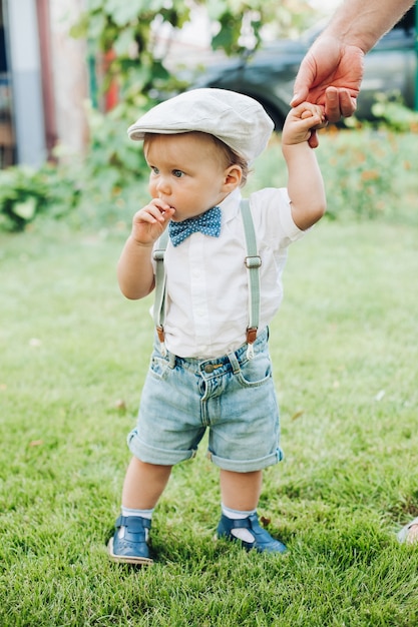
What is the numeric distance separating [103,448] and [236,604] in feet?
3.24

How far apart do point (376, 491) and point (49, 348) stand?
1.94 metres

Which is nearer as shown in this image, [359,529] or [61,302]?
[359,529]

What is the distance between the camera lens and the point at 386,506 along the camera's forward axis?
217 cm

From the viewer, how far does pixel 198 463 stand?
2.46 metres

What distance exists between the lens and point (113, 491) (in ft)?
7.50

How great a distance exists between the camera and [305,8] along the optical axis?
10742 mm

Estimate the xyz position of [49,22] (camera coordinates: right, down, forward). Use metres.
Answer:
(-1.91, -3.48, 8.45)

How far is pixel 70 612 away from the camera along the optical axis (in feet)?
5.62

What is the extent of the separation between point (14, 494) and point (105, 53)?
5.28 meters

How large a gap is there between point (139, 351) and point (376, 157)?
3805 millimetres

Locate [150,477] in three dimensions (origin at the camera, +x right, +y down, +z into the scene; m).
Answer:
(-0.16, 0.46, 2.00)

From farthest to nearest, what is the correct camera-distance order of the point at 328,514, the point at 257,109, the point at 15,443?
the point at 15,443, the point at 328,514, the point at 257,109

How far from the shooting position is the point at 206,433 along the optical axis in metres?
2.69

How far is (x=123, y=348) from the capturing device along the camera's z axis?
11.6 ft

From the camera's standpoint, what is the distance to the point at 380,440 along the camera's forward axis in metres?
2.53

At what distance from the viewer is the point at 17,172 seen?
693 centimetres

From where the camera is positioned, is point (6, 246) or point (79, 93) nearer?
point (6, 246)

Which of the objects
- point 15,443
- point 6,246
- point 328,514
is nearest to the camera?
point 328,514

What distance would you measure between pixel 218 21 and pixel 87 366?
407 cm

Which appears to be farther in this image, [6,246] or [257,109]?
[6,246]

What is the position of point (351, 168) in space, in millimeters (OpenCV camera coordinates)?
(1295, -1318, 6426)

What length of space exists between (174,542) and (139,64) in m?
5.35
